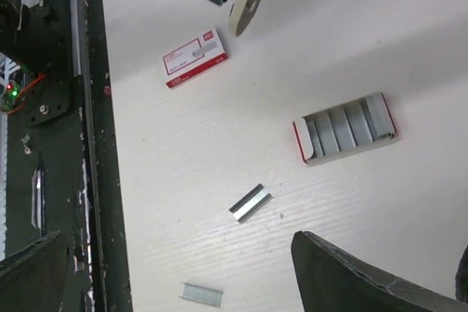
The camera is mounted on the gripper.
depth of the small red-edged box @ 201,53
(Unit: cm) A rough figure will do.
40

